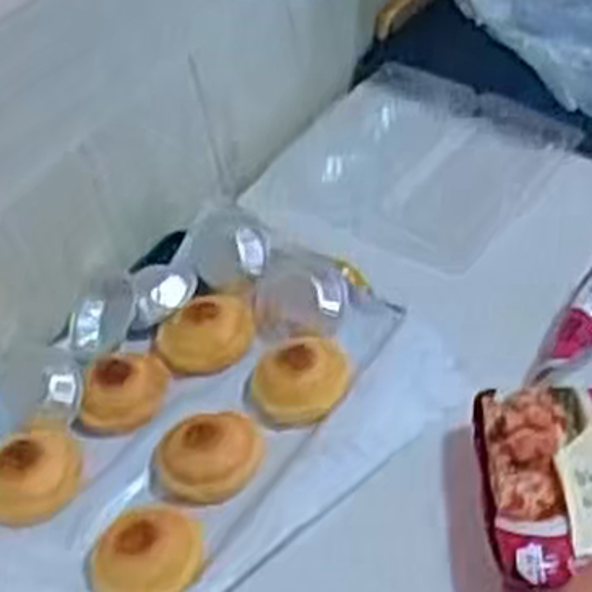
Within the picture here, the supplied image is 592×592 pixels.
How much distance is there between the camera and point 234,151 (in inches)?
39.95

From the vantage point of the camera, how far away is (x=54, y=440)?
0.833m

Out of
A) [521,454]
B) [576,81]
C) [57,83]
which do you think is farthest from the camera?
[576,81]

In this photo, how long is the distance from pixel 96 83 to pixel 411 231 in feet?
0.838

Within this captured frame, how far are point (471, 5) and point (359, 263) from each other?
0.255 m

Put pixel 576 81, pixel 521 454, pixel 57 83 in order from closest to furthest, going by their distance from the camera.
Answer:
pixel 521 454
pixel 57 83
pixel 576 81

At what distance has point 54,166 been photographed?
87.8 cm

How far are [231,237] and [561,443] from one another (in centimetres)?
29.3

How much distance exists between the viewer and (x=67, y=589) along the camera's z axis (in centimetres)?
75.4

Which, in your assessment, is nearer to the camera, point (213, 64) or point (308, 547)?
point (308, 547)

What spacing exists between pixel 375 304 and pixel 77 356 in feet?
0.702

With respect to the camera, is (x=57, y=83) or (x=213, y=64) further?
(x=213, y=64)

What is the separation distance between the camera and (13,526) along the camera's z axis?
804 millimetres

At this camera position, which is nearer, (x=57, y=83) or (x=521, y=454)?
(x=521, y=454)

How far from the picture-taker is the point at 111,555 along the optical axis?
76.0 centimetres

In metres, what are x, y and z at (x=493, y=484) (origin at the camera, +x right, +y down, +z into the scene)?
(0.112, 0.106, 0.721)

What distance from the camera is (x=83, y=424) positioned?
33.53 inches

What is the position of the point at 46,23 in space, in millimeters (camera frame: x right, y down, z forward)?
(-163, -179, 827)

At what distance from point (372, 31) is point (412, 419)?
1.429 ft

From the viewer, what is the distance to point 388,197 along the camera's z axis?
0.987 m

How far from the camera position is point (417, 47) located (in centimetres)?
105.8

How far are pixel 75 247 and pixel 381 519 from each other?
0.303 meters

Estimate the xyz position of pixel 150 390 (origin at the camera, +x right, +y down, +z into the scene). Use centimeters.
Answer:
(-9.6, 6.2, 86.2)
